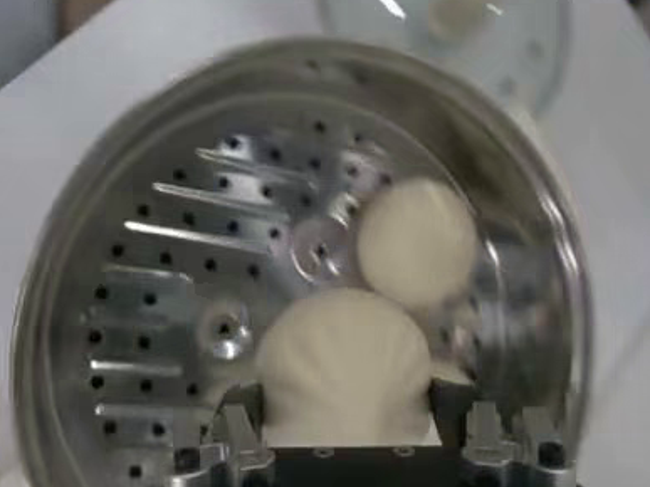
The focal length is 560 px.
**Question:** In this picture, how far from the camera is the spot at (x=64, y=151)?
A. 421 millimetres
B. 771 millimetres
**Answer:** A

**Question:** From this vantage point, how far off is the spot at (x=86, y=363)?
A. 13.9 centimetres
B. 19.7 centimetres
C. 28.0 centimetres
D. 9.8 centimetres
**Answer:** C

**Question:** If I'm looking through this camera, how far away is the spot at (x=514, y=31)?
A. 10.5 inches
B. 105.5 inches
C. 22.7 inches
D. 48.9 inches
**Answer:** C

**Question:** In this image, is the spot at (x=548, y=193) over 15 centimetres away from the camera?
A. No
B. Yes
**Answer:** B

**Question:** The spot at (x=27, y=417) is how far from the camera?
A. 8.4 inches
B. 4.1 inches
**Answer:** A

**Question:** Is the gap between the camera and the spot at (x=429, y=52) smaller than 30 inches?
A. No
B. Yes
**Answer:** B

